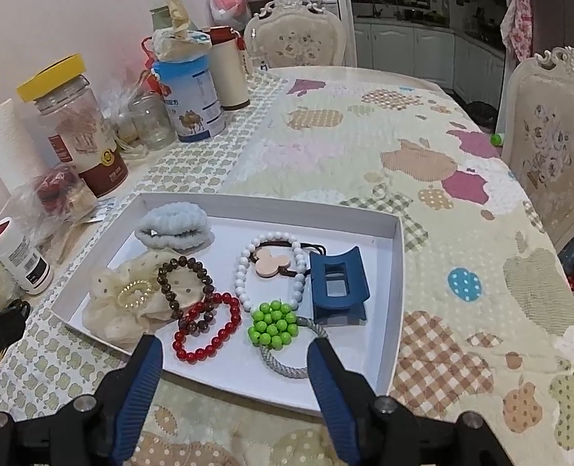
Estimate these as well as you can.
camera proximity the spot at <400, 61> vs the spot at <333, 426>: the spot at <333, 426>
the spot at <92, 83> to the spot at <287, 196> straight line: 22.2 in
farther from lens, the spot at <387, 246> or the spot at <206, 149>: the spot at <206, 149>
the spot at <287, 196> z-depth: 16.2 in
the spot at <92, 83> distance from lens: 22.4 in
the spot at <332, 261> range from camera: 11.4 in
